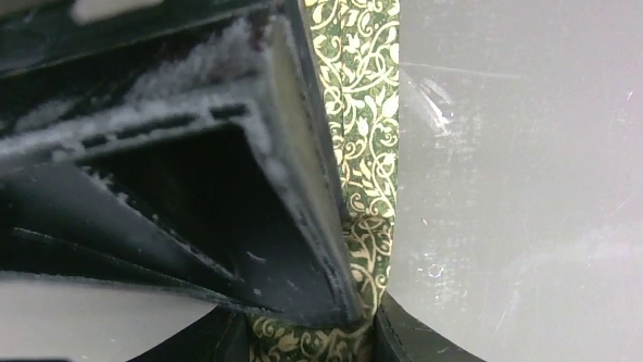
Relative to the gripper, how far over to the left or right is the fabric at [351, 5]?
Right: 0.4 in.
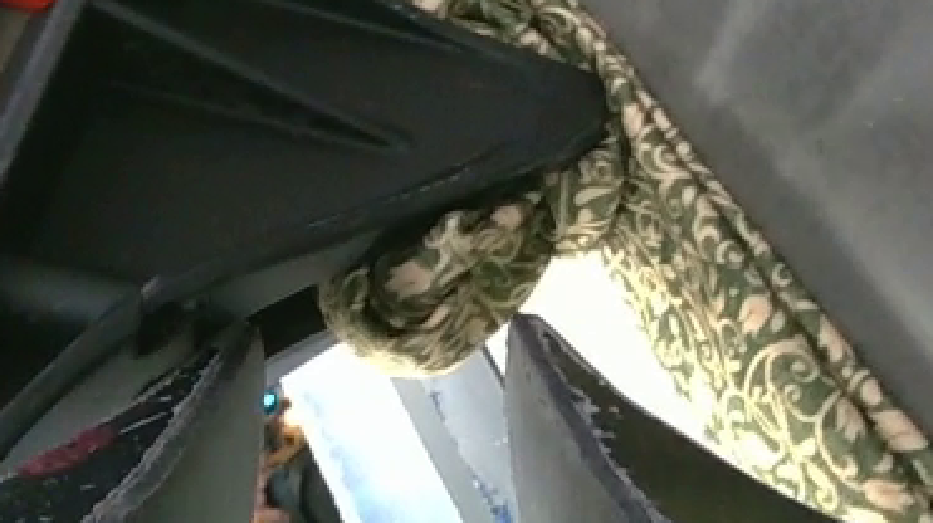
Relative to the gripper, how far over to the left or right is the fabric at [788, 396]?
Right: 2.1 in.
